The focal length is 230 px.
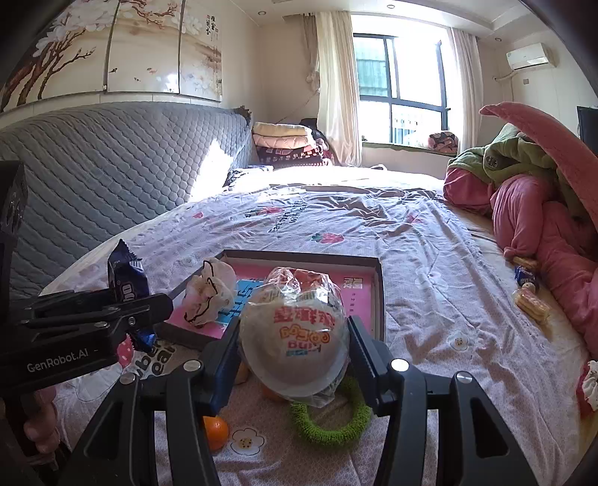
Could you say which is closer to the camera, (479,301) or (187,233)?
(479,301)

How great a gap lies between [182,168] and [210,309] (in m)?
1.02

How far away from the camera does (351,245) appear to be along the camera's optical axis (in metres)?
0.51

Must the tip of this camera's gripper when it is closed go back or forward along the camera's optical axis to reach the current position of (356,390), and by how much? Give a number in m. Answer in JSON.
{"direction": "forward", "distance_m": 0.052}

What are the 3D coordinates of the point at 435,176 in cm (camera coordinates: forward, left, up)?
(241.3, -177.5, 109.2)

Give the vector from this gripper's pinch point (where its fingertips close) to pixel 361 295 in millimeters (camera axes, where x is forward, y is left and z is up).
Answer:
(199, -95, -14)

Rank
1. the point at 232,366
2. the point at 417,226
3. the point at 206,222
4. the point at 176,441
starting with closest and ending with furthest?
the point at 176,441 → the point at 232,366 → the point at 417,226 → the point at 206,222

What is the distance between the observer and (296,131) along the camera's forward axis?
1754 millimetres

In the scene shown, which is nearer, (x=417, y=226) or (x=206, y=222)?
(x=417, y=226)

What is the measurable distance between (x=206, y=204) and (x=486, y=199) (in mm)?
1088

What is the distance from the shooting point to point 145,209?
79.4 centimetres

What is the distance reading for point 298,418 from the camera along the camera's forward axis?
15.5 cm

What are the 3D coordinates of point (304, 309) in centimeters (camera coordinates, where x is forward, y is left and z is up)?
(9.2, -0.3, -1.9)

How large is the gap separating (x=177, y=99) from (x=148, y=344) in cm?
164.9

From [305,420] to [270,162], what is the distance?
203.7 cm

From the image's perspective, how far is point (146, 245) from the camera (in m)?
0.56

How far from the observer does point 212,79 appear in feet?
4.46

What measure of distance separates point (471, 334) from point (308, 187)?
860mm

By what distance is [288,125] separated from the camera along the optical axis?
1.75 metres

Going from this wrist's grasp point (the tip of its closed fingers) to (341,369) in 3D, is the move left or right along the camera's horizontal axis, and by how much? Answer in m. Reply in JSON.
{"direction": "right", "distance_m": 0.019}

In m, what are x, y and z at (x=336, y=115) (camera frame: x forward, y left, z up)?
(2.231, -0.453, 1.680)

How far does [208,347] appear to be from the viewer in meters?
0.09

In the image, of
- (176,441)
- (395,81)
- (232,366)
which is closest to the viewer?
(176,441)

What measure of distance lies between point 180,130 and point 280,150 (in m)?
1.03

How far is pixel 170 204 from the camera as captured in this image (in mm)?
937

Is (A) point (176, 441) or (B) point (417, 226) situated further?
(B) point (417, 226)

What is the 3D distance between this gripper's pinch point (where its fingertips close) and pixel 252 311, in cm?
4.2
